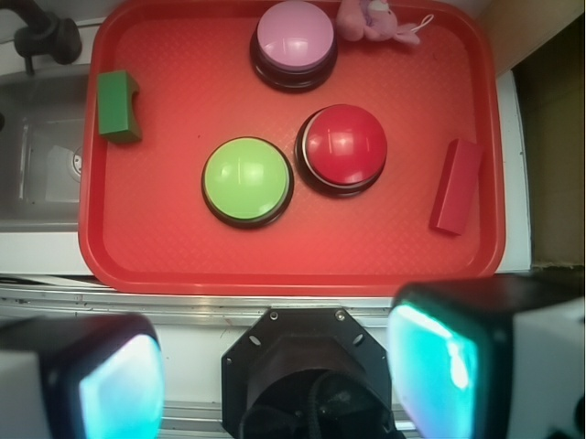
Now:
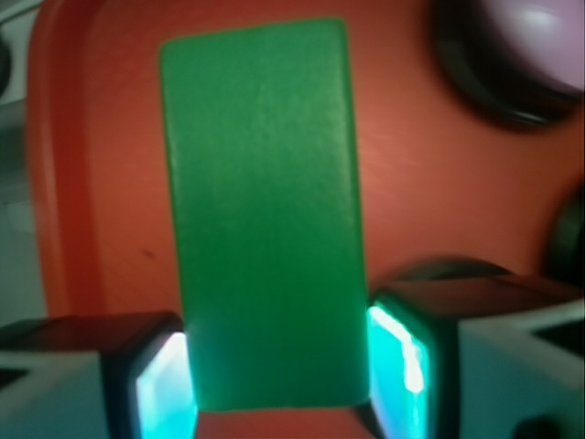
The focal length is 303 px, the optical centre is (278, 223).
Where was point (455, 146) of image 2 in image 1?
[268, 99]
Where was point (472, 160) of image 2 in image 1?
[275, 106]
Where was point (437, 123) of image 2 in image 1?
[262, 89]
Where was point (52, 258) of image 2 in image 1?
[93, 121]
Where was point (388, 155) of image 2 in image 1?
[239, 99]
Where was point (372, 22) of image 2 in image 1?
[241, 47]
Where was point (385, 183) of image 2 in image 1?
[237, 110]
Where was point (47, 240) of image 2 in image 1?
[93, 114]
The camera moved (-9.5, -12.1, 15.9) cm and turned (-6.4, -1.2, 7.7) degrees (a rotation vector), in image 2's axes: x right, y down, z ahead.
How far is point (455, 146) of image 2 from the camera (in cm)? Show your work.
In image 1: (268, 99)
Lens distortion: too large to triangulate
Estimated depth ≈ 12.2 cm
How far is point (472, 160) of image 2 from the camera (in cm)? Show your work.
In image 1: (275, 106)
Lens distortion: too large to triangulate
Estimated depth ≈ 12.2 cm
